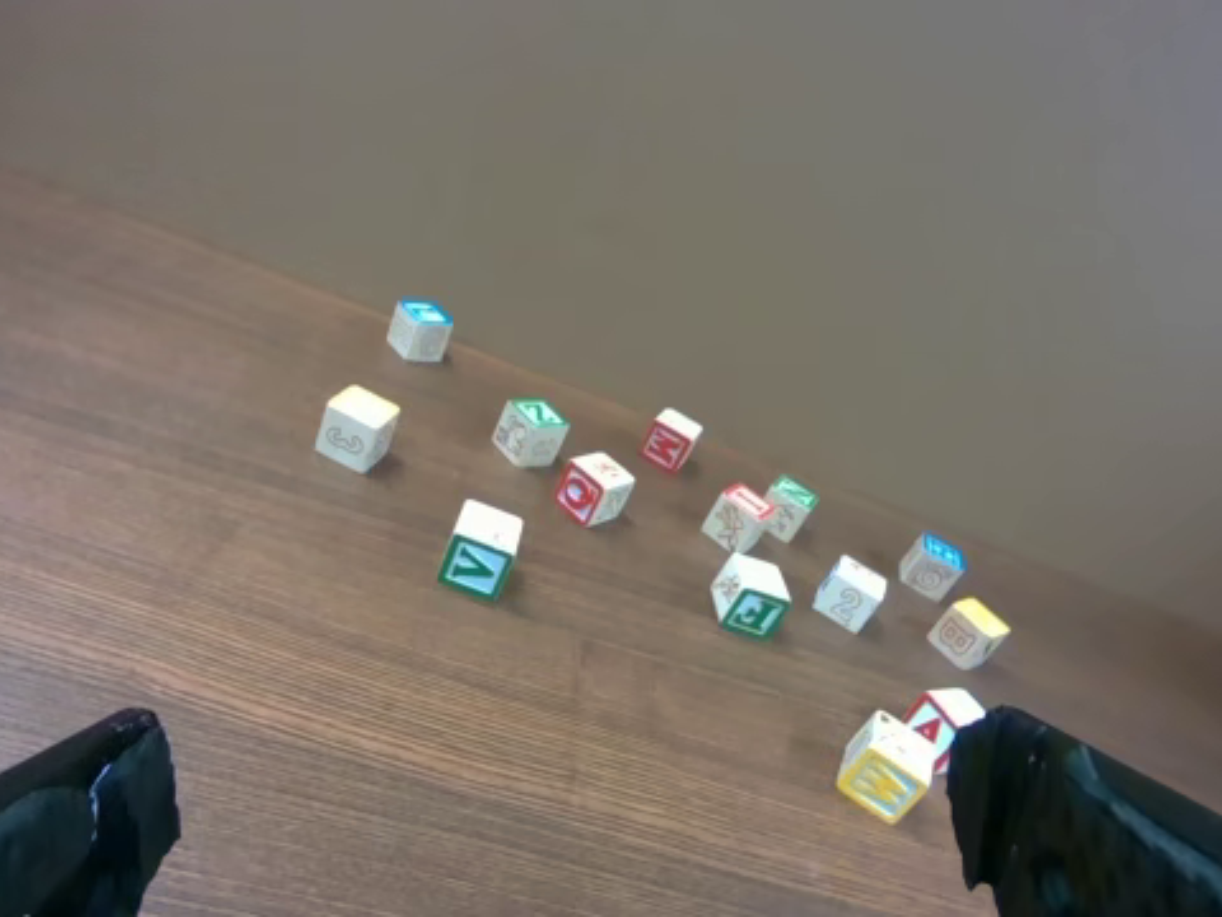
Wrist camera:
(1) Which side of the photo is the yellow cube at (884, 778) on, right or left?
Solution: Right.
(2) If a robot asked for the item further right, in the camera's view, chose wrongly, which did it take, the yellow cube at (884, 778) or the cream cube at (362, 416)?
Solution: The cream cube.
